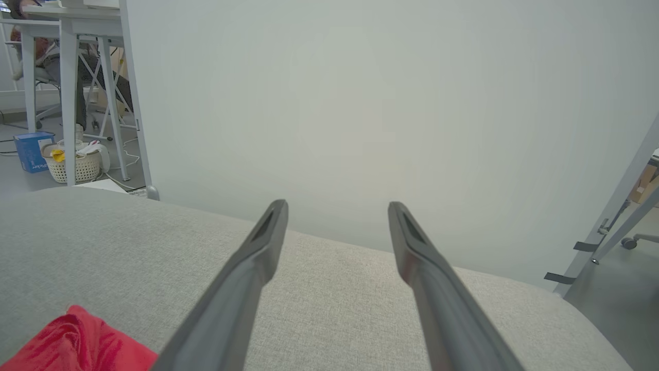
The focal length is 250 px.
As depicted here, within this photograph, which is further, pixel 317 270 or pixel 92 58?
pixel 92 58

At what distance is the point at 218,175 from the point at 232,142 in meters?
0.10

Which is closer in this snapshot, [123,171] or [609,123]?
[609,123]

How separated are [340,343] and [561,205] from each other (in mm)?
539

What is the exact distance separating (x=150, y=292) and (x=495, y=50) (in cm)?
63.6

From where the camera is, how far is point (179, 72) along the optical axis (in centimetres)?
56.6

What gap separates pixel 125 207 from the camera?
17.26 inches

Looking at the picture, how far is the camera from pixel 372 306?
0.31 m

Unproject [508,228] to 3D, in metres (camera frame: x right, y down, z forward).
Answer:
(0.388, 0.096, 0.540)

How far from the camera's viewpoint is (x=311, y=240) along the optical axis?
437 mm

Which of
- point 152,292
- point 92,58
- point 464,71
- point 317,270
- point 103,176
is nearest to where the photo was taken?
point 152,292

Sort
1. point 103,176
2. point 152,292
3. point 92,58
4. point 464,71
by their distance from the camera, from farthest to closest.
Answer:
point 92,58 → point 103,176 → point 464,71 → point 152,292

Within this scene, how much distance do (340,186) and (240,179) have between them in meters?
0.25

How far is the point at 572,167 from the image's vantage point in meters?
0.48

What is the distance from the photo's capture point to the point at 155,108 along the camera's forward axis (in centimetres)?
60.6

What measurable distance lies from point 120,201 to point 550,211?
0.84m

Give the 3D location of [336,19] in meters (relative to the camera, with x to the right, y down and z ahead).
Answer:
(0.015, -0.308, 0.471)

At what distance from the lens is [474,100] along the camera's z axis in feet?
1.54

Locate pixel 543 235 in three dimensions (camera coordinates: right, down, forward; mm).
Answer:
(461, 109, 531)

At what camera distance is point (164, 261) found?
332mm

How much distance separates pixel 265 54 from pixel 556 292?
0.84 m

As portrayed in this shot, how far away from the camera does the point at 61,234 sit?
349mm

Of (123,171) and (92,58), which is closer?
(123,171)
